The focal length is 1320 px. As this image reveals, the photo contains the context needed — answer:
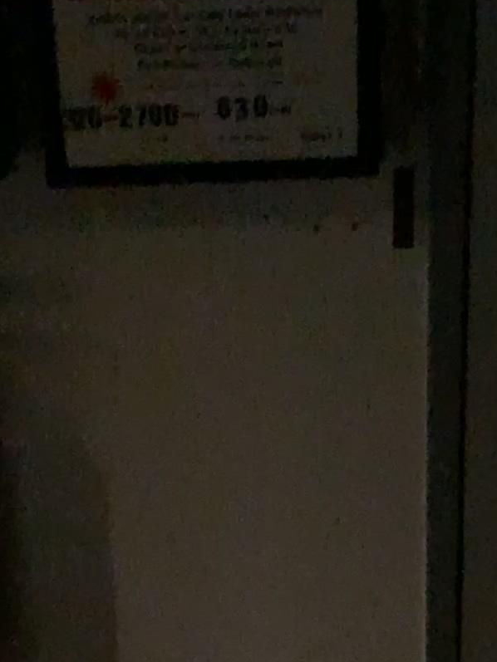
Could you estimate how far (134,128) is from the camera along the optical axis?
1.21m

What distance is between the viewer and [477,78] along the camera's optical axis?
4.10 ft

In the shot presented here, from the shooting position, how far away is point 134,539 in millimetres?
1428

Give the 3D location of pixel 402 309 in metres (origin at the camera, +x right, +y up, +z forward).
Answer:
(0.16, 0.02, 1.33)

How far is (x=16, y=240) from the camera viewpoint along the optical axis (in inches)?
51.8

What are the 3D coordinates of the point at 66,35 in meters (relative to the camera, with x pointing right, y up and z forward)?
(-0.16, 0.26, 1.18)

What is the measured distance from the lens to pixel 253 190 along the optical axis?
1.30 m

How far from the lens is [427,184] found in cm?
127

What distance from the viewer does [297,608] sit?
1.45m

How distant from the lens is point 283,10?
117 cm

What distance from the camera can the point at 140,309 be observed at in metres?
1.34
